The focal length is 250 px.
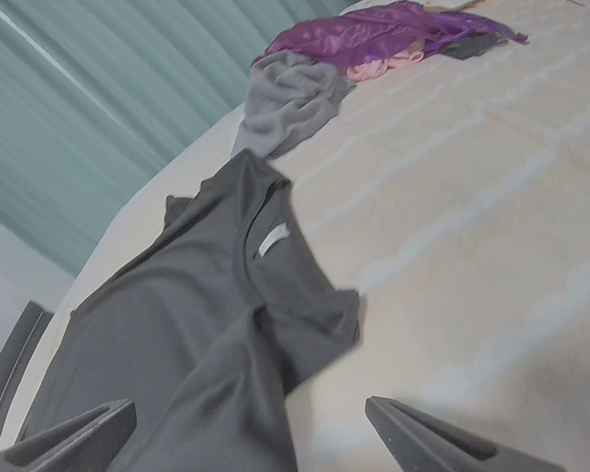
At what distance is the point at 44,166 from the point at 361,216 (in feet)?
7.50

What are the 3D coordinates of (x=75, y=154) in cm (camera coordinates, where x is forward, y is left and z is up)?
(136.9, 150.9, 65.5)

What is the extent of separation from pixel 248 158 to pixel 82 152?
1811 mm

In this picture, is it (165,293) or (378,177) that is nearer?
(378,177)

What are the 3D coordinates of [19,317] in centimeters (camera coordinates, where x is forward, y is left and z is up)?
(118.8, 215.4, -56.4)

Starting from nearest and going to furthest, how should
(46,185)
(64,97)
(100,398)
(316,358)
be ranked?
1. (316,358)
2. (100,398)
3. (64,97)
4. (46,185)

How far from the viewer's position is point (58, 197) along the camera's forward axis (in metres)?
1.49

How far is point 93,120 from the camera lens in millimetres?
1285

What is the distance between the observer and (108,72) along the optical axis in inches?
45.38

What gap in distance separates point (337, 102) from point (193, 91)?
1330 mm

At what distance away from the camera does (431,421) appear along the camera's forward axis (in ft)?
0.21

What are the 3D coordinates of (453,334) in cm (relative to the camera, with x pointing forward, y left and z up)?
(10.8, -7.7, -4.3)

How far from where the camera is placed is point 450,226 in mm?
149

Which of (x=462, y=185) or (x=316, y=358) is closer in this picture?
(x=316, y=358)

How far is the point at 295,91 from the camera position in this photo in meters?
0.35

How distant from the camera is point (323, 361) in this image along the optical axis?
12.7 cm

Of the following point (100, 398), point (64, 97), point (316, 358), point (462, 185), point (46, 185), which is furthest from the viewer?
point (46, 185)

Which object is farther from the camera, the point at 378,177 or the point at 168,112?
the point at 168,112

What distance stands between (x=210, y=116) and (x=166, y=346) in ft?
5.13

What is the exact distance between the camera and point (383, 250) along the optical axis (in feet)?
0.54

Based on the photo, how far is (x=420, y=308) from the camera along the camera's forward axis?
0.13m

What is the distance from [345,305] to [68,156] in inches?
83.81

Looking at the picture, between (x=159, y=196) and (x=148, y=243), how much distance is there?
318 millimetres
